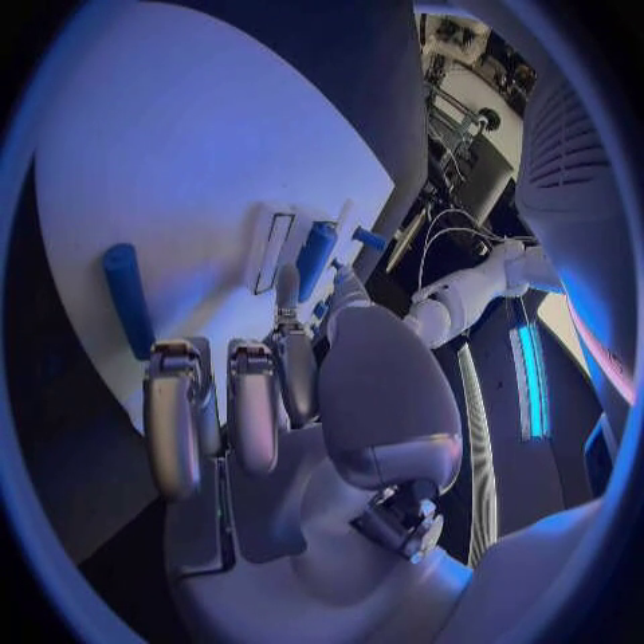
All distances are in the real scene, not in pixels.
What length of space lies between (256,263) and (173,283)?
0.057m

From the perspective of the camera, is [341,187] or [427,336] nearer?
[341,187]

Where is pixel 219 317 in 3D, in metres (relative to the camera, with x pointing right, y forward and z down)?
(-0.077, 0.128, -0.002)

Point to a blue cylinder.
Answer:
[130, 299]

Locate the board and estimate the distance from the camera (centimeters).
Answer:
[176,161], 4.8 centimeters

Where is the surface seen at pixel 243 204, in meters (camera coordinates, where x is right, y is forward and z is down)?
(-0.043, 0.090, -0.053)

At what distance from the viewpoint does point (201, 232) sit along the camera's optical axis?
0.078m

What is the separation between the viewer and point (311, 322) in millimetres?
347

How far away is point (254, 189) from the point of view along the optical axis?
0.292ft

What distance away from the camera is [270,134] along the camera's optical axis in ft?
0.242

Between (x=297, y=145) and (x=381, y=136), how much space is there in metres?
0.127

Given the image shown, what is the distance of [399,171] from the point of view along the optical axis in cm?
25.5

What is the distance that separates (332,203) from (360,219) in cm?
9.3

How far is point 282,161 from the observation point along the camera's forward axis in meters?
0.091

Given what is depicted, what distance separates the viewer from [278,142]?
8.1 centimetres

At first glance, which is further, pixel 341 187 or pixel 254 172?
pixel 341 187

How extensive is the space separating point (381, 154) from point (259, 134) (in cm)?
17.4

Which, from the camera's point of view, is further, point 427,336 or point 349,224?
point 427,336

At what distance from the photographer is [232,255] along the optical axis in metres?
0.106
